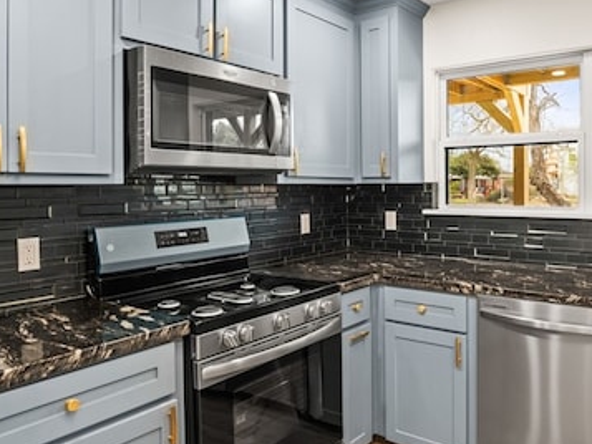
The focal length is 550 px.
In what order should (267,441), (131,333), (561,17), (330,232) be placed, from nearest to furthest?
(131,333), (267,441), (561,17), (330,232)

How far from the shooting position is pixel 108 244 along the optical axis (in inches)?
85.8

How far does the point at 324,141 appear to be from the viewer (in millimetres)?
2821

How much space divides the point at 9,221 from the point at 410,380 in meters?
1.82

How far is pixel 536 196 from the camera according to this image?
2.88m

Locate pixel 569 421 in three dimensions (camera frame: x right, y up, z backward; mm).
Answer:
(1105, -803, -2173)

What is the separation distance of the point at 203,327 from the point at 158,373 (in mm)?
185

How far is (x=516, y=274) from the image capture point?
2.59 meters

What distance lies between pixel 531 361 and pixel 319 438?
934mm

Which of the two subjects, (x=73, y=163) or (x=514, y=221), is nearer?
(x=73, y=163)

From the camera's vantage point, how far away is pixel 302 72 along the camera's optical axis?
2.69 meters

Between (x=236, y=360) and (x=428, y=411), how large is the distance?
3.74 feet

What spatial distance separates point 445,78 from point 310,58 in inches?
36.0

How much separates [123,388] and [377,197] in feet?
6.83

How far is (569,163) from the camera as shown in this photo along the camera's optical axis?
2.75 m

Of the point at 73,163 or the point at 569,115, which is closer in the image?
the point at 73,163

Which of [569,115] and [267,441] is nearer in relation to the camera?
[267,441]

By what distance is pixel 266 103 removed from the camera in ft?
7.79

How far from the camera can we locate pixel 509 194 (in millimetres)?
2977

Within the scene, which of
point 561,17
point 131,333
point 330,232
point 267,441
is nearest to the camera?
point 131,333

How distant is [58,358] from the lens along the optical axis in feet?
4.96

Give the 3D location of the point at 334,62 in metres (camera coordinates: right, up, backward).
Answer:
(0.21, 0.86, -2.87)

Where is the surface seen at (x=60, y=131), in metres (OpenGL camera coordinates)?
(-0.74, 0.29, -1.82)
